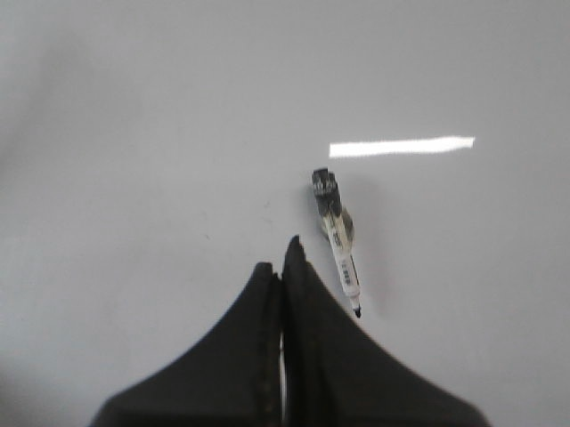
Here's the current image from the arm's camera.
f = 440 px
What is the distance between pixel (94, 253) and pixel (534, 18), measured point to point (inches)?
17.4 in

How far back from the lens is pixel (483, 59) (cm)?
38.4 cm

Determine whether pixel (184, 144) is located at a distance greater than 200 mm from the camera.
yes

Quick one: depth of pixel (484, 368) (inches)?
15.7 in

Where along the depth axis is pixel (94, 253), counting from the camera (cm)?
40.1 cm

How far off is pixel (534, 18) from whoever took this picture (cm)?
38.2 cm

